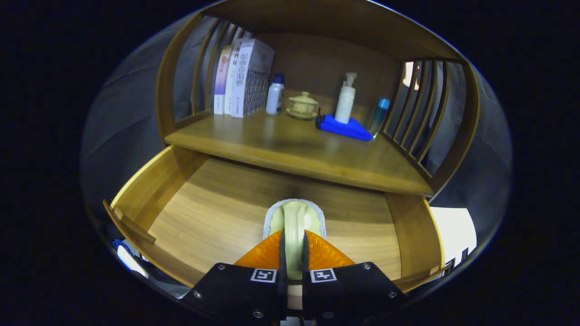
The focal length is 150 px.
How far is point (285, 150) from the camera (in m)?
0.22
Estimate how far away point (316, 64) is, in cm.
35.3
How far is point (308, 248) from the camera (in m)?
0.10
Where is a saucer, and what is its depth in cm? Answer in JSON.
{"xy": [301, 116], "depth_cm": 36.7}
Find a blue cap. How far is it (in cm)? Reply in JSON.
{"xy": [278, 79], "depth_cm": 30.9}
